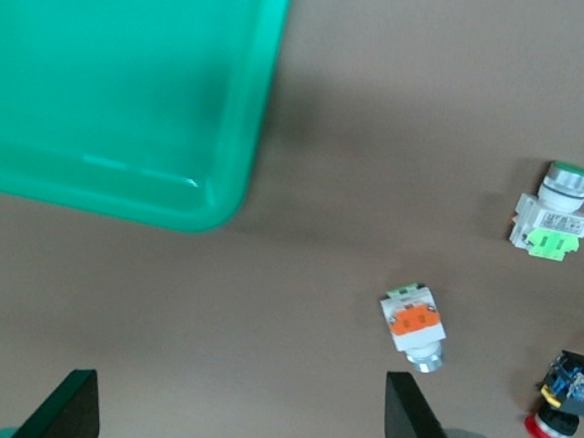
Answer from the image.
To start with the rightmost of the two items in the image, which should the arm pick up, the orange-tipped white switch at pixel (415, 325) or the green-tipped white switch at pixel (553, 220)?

the green-tipped white switch

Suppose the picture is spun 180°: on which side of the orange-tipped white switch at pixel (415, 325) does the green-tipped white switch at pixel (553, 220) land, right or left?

left

